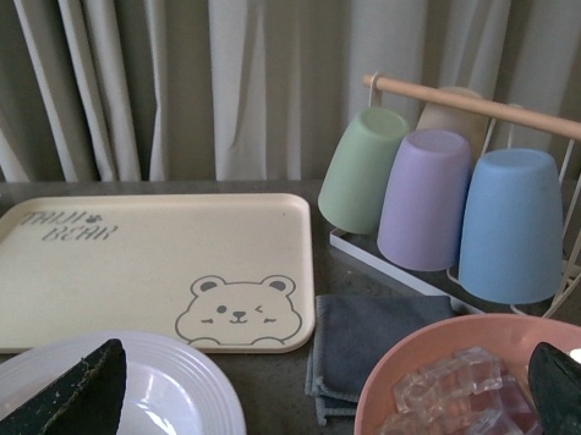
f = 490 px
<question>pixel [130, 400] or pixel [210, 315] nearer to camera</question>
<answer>Pixel [130, 400]</answer>
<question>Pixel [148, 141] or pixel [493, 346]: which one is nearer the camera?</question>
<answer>Pixel [493, 346]</answer>
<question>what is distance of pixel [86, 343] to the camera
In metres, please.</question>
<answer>About 0.382 m</answer>
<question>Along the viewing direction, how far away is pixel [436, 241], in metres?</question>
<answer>About 0.403 m</answer>
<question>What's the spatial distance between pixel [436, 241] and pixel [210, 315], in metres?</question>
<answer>About 0.211 m</answer>
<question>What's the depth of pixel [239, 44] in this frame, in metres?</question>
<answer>About 0.577 m</answer>
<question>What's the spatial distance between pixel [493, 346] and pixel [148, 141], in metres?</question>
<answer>About 0.534 m</answer>
